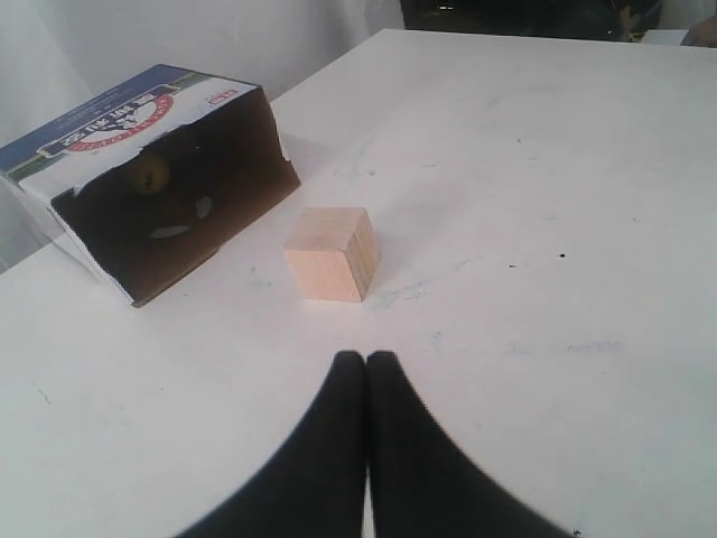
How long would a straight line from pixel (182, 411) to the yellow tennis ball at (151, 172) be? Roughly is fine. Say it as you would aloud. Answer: nine inches
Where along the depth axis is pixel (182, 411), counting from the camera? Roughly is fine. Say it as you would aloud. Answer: seventeen inches
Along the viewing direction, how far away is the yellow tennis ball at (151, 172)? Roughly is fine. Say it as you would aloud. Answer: twenty-one inches
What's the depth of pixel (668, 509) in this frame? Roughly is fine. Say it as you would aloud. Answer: twelve inches
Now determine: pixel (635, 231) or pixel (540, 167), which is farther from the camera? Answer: pixel (540, 167)
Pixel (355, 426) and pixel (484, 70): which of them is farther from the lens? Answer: pixel (484, 70)
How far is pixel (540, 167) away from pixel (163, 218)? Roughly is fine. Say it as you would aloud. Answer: fifteen inches
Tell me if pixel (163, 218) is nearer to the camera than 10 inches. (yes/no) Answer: no
